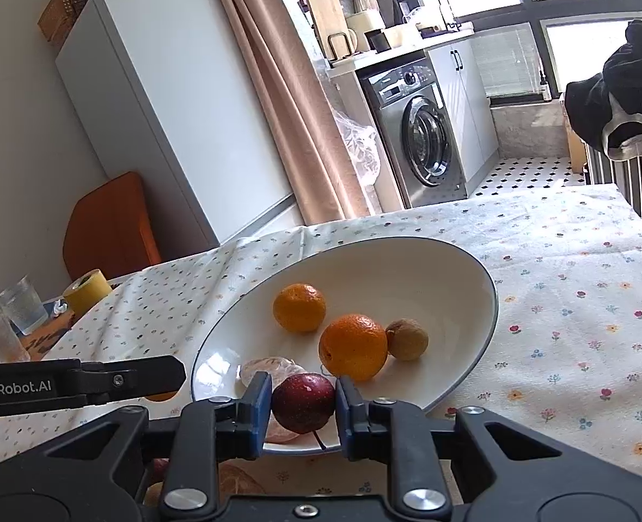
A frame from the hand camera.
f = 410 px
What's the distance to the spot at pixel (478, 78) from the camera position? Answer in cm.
230.2 centimetres
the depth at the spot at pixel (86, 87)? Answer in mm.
1102 millimetres
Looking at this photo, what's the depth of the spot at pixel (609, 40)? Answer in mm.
1739 millimetres
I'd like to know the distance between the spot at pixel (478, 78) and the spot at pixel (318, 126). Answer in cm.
162.1 centimetres
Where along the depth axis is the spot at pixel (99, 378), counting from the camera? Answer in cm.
14.1 centimetres
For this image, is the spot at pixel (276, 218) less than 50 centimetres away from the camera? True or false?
False
